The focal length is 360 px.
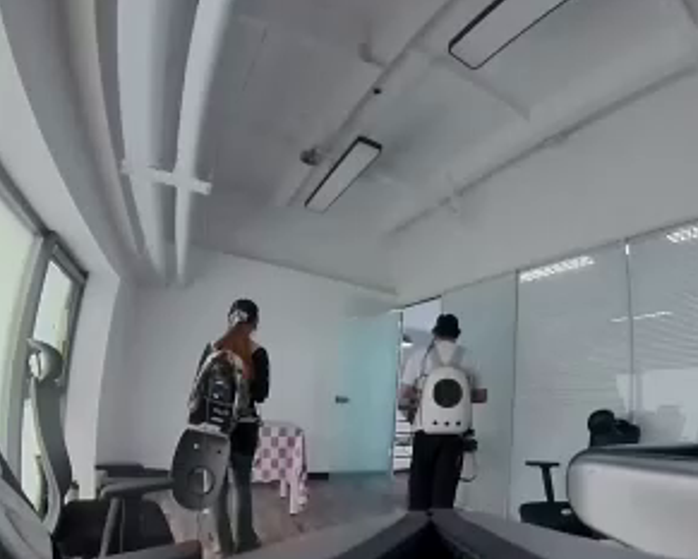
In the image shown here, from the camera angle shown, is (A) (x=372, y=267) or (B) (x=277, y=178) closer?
(B) (x=277, y=178)

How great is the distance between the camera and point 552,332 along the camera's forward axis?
2.658 meters

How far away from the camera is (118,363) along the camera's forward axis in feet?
9.613

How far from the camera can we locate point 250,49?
7.300 ft

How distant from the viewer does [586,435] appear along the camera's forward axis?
2181 mm

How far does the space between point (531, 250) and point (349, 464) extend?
122.77 inches

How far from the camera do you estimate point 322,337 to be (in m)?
4.195

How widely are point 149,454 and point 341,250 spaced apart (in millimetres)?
3030

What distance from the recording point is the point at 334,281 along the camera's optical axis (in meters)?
4.426

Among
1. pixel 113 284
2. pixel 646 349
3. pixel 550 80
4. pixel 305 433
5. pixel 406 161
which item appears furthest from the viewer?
pixel 305 433

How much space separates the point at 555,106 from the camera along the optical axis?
233.3 centimetres

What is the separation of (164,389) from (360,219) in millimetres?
2890

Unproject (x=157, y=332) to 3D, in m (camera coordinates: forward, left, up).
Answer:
(3.407, 1.873, -0.470)

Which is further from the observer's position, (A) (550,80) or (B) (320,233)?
(B) (320,233)

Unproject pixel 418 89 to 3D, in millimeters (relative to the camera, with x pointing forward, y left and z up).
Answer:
(2535, -468, 1412)

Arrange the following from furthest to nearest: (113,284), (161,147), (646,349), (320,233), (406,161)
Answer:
1. (320,233)
2. (406,161)
3. (113,284)
4. (646,349)
5. (161,147)

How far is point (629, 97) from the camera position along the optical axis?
86.13 inches

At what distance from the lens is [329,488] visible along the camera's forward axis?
3489mm

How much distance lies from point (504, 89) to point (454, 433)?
247.5 cm

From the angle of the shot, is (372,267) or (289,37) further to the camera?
(372,267)

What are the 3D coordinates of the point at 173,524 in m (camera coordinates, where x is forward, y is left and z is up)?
(2.189, 1.325, -1.679)

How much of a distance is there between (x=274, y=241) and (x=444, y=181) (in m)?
1.963

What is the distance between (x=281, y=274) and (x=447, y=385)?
252.9cm
